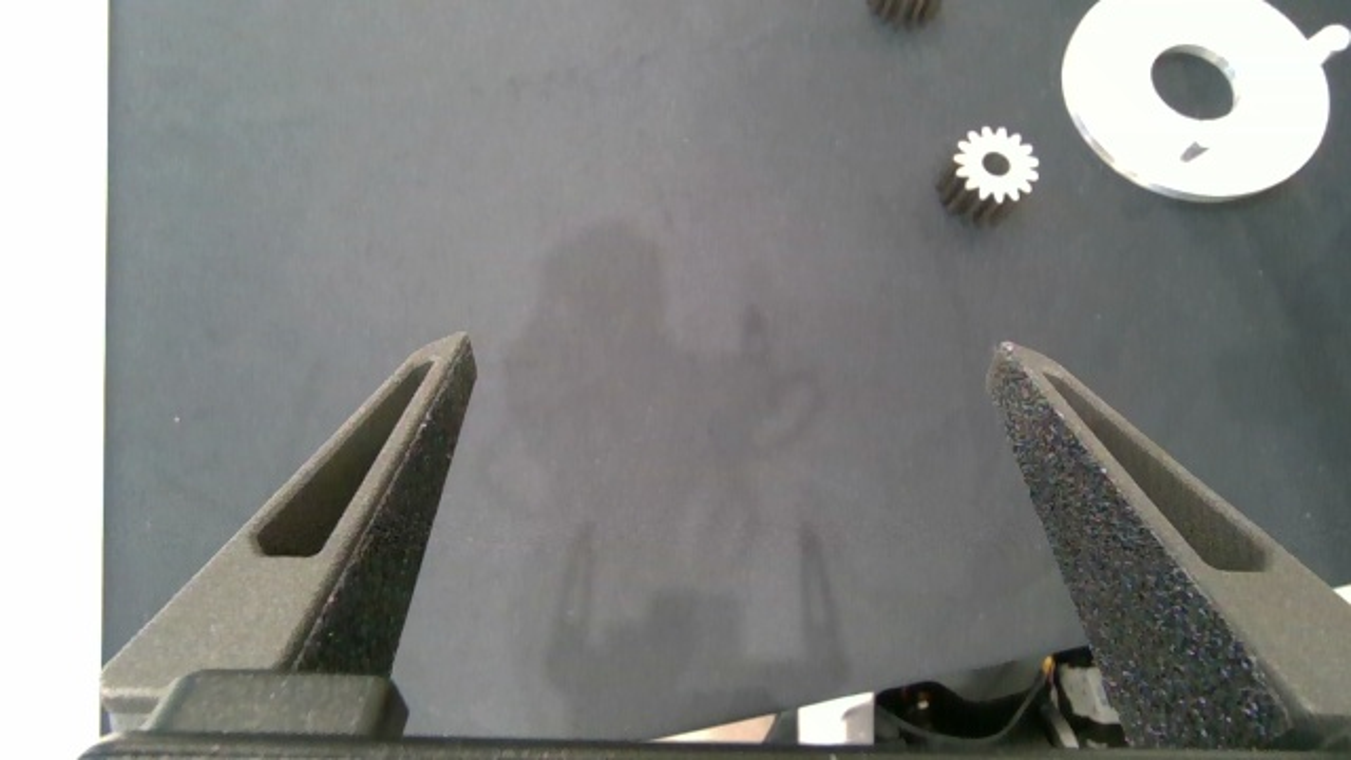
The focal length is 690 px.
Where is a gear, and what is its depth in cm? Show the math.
Position in the image: (986, 180)
Edge pixels: (969, 218), (1010, 135)
Apparent size = √((1010 - 969)² + (218 - 135)²) = 93 px
Real size ≈ 4.5 cm
Depth = focal length × real size / apparent size = 690 × 4.5 / 93 = 33.4 cm
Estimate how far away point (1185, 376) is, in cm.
34.2
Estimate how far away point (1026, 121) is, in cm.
37.8
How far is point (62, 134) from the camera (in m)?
0.373
